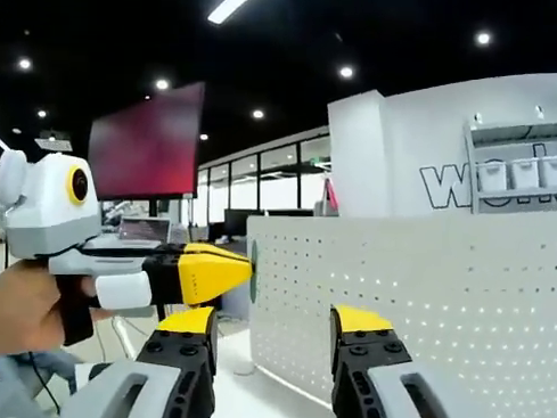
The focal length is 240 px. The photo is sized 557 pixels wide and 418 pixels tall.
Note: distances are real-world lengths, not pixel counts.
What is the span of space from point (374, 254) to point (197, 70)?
133.11 inches

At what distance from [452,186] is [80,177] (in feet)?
9.021

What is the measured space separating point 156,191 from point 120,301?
24.26 inches

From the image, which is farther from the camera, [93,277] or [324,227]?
[324,227]

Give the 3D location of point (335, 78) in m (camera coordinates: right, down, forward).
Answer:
(0.816, -1.841, 2.978)

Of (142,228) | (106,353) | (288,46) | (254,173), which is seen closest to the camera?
(142,228)

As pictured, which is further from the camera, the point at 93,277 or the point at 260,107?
the point at 260,107

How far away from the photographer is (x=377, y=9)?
163.7cm

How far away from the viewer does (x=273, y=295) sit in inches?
17.97

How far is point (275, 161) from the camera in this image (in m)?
4.652

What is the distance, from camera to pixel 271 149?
4732 mm

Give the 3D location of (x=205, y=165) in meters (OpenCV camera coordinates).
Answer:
(-2.028, -1.195, 6.419)

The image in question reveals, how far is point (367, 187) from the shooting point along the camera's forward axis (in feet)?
8.260

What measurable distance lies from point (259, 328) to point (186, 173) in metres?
0.438

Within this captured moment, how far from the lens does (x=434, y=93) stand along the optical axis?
2.107 meters

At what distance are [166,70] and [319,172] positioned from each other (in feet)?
9.340

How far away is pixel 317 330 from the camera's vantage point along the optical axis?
377mm

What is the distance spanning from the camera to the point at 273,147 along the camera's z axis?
4.672 metres

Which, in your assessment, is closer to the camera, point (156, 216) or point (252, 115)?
point (156, 216)

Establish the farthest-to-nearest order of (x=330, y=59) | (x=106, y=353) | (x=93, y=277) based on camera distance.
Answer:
(x=330, y=59) > (x=106, y=353) > (x=93, y=277)

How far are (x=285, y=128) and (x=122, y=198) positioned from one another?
4.069 m

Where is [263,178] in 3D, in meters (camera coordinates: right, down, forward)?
(-0.301, -0.626, 4.884)

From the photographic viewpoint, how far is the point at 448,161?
6.783 ft
